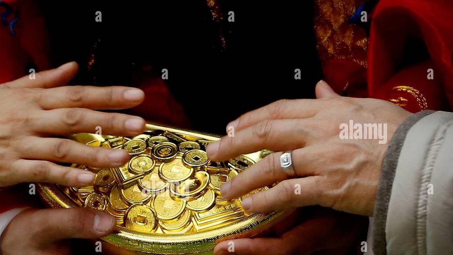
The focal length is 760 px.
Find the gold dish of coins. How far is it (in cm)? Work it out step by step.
Pixel: (166, 194)
Endpoints: (40, 184), (288, 213)
Size in the image = sqrt((288 - 40)^2 + (213 - 184)^2) = 250 px
True size ≈ 19.0 cm
Distance from the camera = focal length * true size / size in the image = 760 * 19.0 / 250 = 57.8 cm
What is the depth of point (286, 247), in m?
0.56
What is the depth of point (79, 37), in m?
0.67
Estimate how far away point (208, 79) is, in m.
0.69
